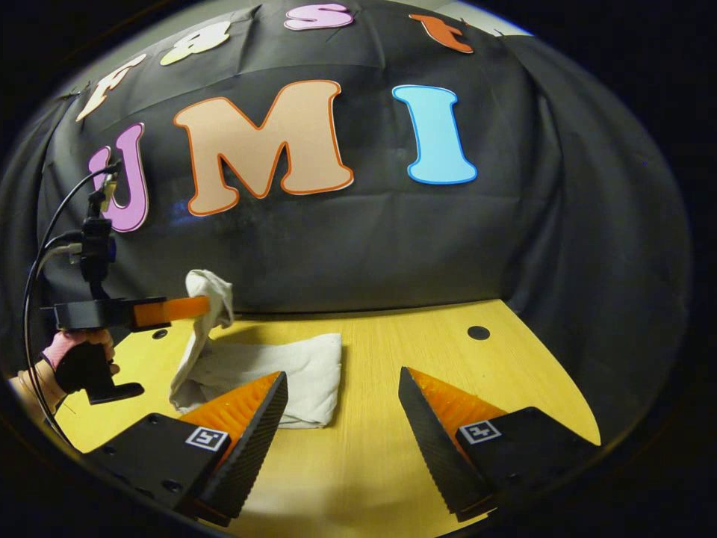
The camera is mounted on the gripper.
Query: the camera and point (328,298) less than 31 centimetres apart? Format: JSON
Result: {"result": false}
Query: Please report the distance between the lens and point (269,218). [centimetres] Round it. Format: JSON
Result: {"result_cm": 49}
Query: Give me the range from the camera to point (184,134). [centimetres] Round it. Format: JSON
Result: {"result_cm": 33}
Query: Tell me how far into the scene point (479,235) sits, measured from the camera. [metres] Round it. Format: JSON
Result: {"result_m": 0.52}
